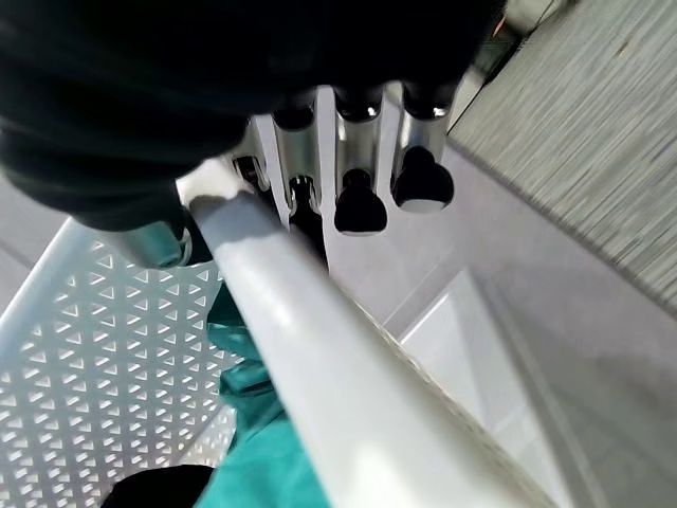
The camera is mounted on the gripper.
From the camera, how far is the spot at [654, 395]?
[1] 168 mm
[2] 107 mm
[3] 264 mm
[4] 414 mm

[4] 414 mm

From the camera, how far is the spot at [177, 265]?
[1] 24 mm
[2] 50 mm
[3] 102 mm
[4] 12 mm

[3] 102 mm

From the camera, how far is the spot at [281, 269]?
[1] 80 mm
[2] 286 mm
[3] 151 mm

[1] 80 mm

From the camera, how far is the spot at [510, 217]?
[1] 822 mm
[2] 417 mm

[2] 417 mm

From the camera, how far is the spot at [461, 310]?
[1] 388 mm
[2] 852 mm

[1] 388 mm

